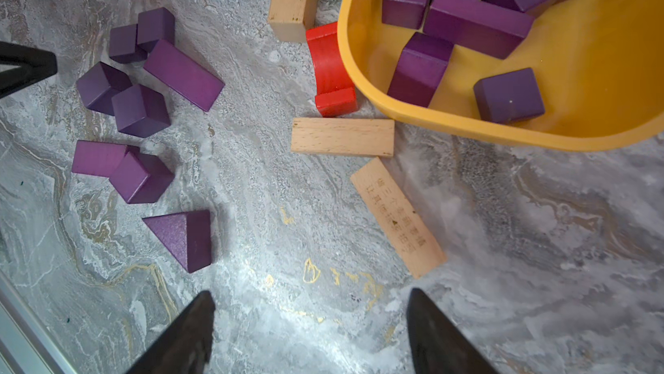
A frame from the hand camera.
Drag the storage bin seen at (464, 129) horizontally toward the nearest side edge of the frame. Which of its sides is at the front, right or left?
a) left
b) right
b)
If this image were projected onto a see-through screen, is the storage bin seen at (464, 129) on the right or left for viewers on the projector's side?
a) right
b) left
a)
